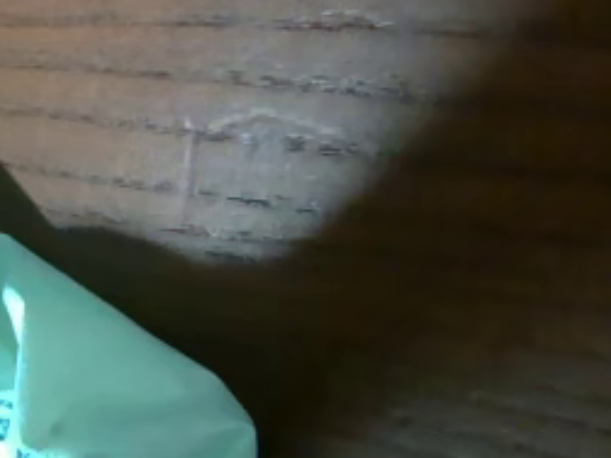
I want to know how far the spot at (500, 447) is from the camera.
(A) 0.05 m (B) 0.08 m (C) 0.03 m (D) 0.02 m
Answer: (B) 0.08 m
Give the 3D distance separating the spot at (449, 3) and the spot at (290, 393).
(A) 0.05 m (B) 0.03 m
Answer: (A) 0.05 m
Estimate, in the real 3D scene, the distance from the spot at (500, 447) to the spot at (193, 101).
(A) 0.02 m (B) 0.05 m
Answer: (B) 0.05 m
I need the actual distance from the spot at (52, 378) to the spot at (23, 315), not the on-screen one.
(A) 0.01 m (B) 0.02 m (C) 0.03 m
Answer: (A) 0.01 m
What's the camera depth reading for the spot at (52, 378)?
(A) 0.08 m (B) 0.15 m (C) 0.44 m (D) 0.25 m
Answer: (A) 0.08 m
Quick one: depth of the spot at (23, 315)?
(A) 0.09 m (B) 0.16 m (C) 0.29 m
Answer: (A) 0.09 m
